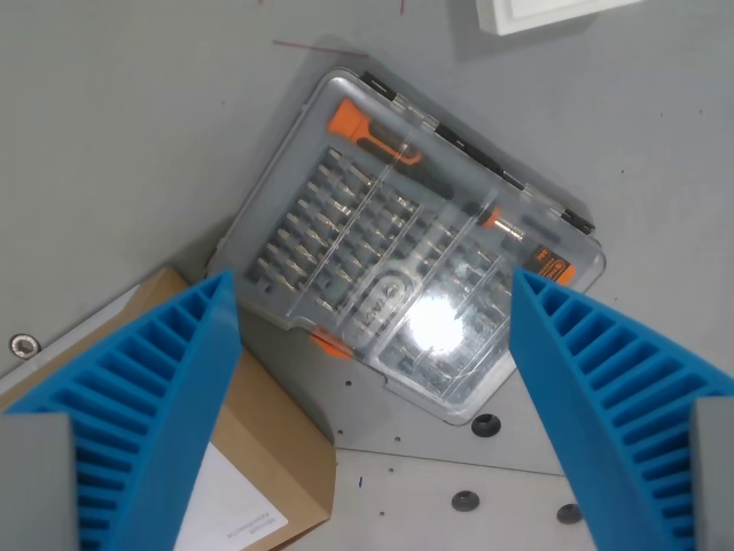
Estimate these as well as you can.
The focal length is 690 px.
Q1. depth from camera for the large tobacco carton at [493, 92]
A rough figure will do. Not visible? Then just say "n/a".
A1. n/a

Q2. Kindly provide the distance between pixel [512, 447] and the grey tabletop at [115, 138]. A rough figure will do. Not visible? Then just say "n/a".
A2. roughly 29 cm

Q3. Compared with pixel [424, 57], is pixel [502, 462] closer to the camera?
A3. no

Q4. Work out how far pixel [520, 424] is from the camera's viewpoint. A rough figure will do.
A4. roughly 43 cm

